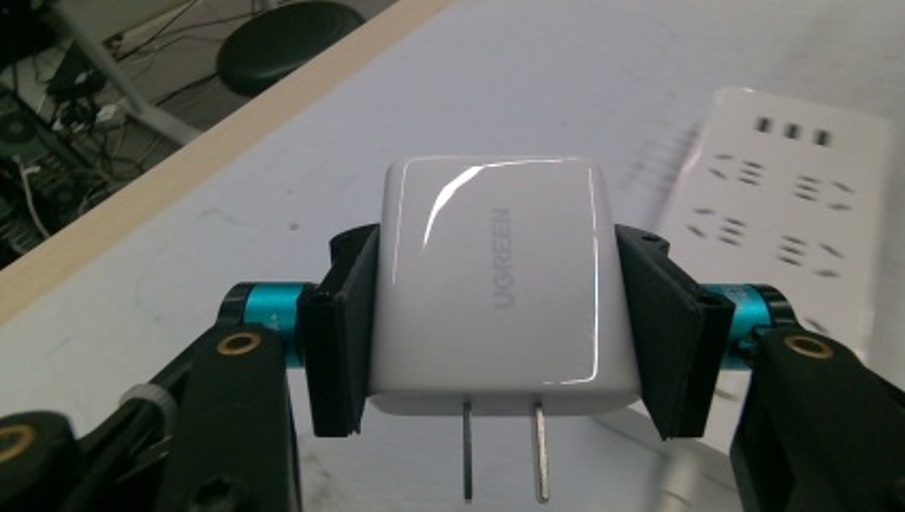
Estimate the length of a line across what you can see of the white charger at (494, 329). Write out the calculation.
True size ≈ 5.1 cm
Edges: (374, 329), (630, 329)
Size in pixels = 630 - 374 = 256 px
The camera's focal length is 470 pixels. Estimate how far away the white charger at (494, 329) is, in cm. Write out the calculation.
Depth = focal length · true size / size in pixels = 470 · 5.1 / 256 = 9.4 cm
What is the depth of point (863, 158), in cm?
23.3
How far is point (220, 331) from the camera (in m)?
0.075
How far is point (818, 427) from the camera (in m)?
0.056
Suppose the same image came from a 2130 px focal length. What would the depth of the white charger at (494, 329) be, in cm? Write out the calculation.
Depth = focal length · true size / size in pixels = 2130 · 5.1 / 256 = 42.4 cm
